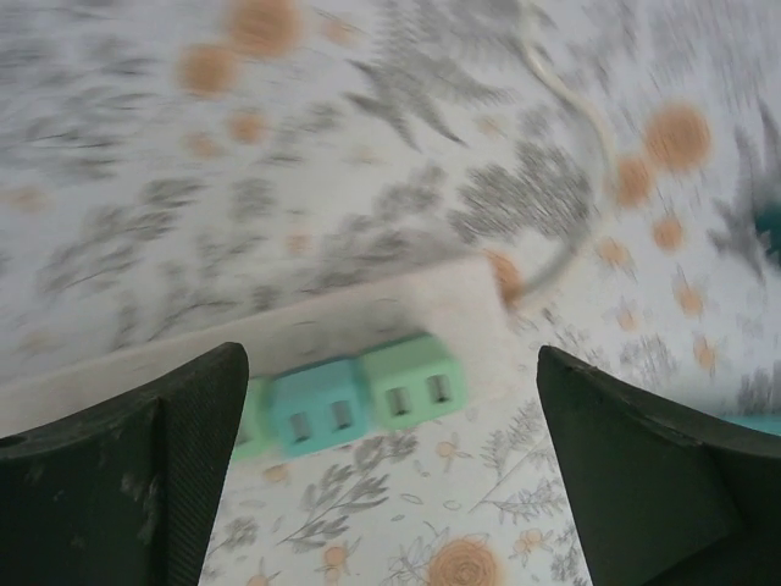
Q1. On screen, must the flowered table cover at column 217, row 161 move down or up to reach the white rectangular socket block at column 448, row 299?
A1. down

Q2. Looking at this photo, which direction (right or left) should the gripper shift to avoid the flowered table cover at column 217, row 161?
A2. right

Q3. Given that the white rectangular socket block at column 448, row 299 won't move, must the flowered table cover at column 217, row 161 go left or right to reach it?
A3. right

